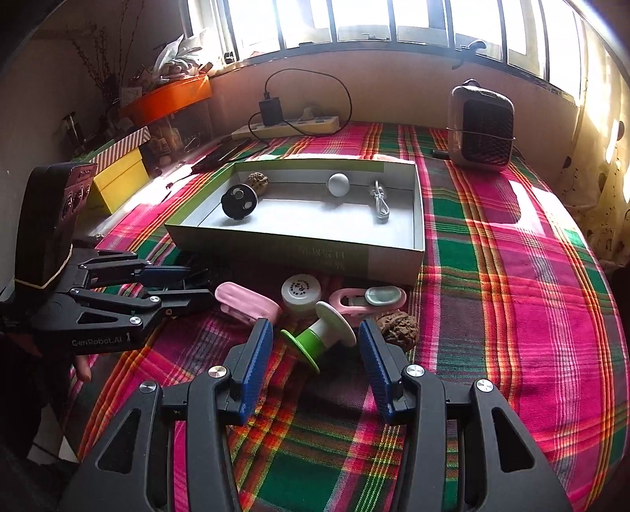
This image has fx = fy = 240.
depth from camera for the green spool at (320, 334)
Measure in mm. 131mm
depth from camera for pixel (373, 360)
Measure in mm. 90mm
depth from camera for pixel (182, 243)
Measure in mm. 230mm
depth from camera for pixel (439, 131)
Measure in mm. 450mm
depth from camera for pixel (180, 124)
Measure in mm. 496mm
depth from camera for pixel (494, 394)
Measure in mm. 56mm
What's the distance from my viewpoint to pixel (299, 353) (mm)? 123mm
